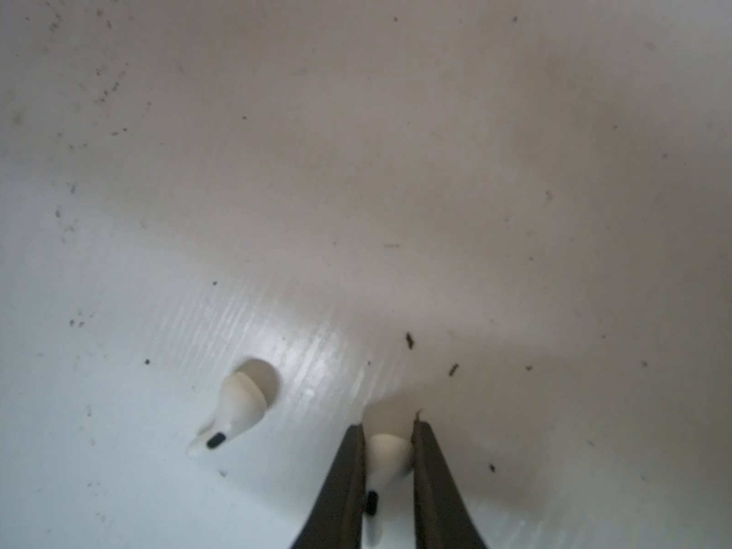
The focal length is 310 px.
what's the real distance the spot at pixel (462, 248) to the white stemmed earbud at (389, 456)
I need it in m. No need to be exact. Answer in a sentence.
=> The straight-line distance between the spot at pixel (462, 248) and the white stemmed earbud at (389, 456) is 0.06 m.
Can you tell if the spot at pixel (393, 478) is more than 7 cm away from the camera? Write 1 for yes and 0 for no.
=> 1
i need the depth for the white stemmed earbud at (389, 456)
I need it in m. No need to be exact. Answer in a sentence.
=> The range from the camera to the white stemmed earbud at (389, 456) is 0.09 m.
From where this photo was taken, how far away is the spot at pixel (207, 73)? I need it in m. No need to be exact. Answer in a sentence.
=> The z-distance from the camera to the spot at pixel (207, 73) is 0.10 m.
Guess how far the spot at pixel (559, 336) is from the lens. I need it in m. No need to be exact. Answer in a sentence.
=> The spot at pixel (559, 336) is at a depth of 0.09 m.
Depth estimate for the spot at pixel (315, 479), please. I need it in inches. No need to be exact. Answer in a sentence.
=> Relative to the camera, the spot at pixel (315, 479) sits at a depth of 4 in.
